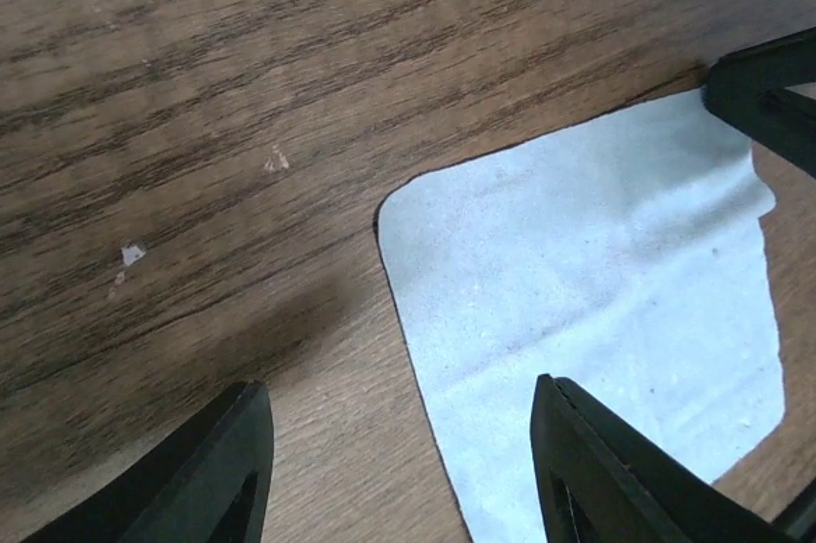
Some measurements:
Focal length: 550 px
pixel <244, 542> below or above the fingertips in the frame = Below
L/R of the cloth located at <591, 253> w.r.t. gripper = Right
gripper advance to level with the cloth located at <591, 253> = 6 centimeters
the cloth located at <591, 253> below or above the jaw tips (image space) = Above
